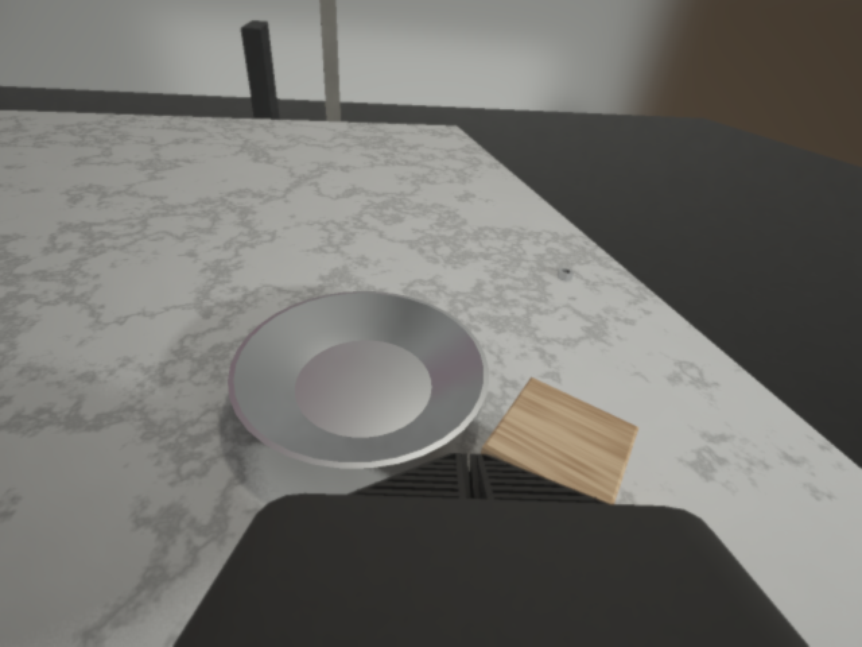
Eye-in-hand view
planar end effector move to the nut (centimetres): right by 10.1, up by 3.7
distance, fingertips to the block (centimetres): 4.8
the plate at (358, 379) depth estimate (centimetres): 26.5
approach-axis distance from the gripper tips to the nut (centimetres): 25.5
the point at (763, 542) from gripper fingertips (centimetres): 16.3
side shift to align with the plate (centimetres): left by 6.2
